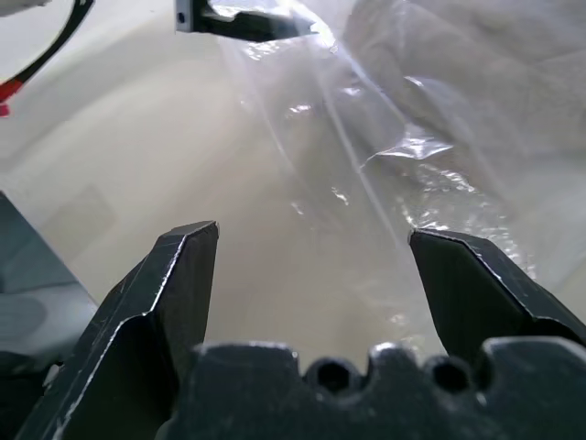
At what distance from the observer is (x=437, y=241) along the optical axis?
0.281ft

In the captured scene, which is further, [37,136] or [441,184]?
[37,136]

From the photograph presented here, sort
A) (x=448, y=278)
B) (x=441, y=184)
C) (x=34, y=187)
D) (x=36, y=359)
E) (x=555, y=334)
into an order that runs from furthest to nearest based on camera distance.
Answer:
(x=36, y=359) → (x=34, y=187) → (x=441, y=184) → (x=448, y=278) → (x=555, y=334)

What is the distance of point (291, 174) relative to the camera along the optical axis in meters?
0.215

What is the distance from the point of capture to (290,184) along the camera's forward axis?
0.211 meters

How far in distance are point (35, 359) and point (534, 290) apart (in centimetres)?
43.9

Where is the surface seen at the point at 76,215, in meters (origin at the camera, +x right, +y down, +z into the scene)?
(-0.139, -0.001, 0.233)

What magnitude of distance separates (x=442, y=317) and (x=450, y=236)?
0.020 metres

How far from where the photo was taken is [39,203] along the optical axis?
0.243m

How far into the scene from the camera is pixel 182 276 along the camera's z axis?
0.070 metres

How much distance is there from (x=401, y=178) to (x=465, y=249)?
0.392 feet

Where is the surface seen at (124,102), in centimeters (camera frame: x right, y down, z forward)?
(-12.9, -9.0, 28.0)

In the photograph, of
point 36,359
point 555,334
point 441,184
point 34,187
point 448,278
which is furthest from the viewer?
point 36,359

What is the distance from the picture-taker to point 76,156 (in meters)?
0.261

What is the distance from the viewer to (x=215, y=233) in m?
0.099

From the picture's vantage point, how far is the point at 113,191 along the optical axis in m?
0.239

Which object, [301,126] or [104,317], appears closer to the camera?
[104,317]

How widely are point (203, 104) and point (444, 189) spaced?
17.4 centimetres

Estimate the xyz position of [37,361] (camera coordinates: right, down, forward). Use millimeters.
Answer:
(-254, 145, 359)

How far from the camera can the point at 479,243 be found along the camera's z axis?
0.076 m

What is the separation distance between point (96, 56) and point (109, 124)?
3.30 inches

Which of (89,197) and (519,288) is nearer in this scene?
(519,288)

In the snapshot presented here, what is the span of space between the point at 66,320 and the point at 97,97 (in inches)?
9.37
